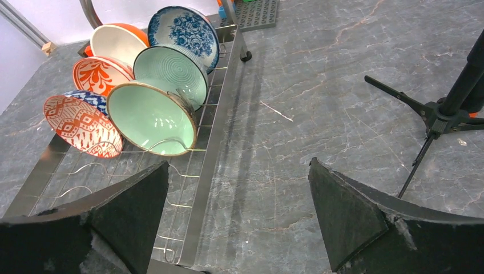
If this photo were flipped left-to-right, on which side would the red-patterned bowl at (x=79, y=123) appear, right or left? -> right
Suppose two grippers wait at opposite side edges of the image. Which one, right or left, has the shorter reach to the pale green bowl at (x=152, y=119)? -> left
